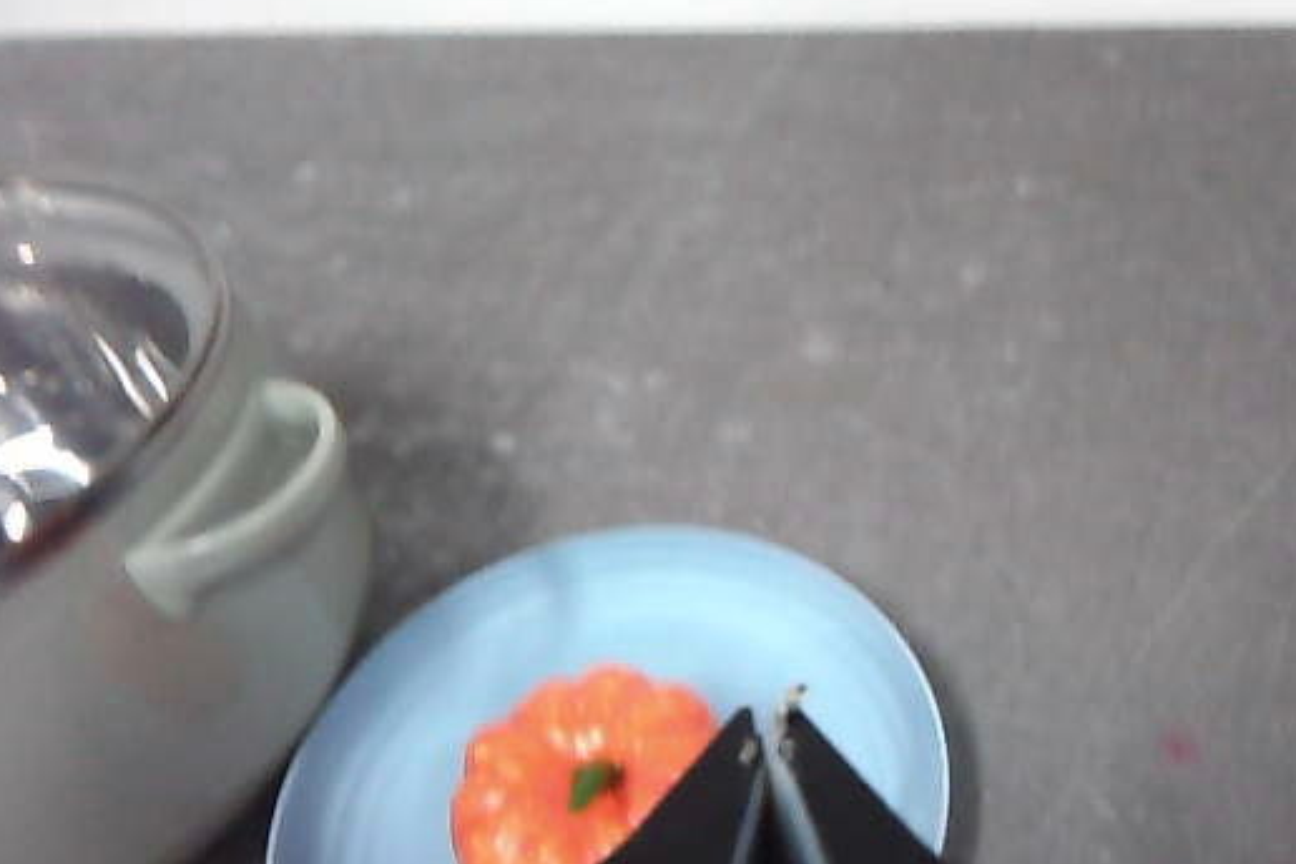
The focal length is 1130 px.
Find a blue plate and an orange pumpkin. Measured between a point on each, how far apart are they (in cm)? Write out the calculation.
Blue plate: pixel (724, 611), depth ≈ 39.5 cm
Orange pumpkin: pixel (573, 772), depth ≈ 29.7 cm
Offset in the image plane ≈ 4.9 cm
Depth offset = 39.5 - 29.7 = 9.8 cm
Straight-line distance = √(offset in the image plane² + depth offset²) = √(4.9² + 9.8²) = 11.0 cm
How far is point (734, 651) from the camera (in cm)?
38.8
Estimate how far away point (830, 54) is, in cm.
71.3
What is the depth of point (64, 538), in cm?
27.2
